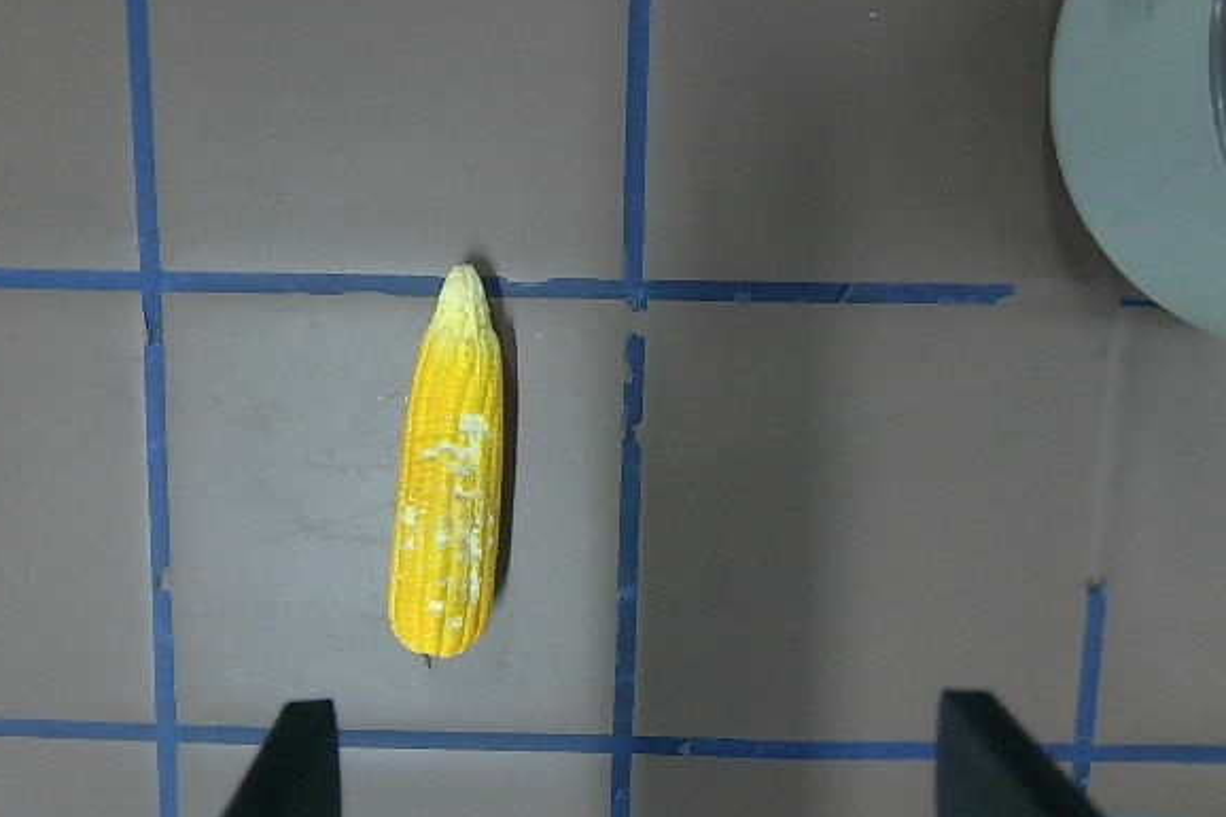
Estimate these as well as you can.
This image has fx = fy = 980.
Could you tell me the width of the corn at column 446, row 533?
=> 0.046 meters
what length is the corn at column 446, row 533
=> 0.183 meters
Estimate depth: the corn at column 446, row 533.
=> 0.452 meters
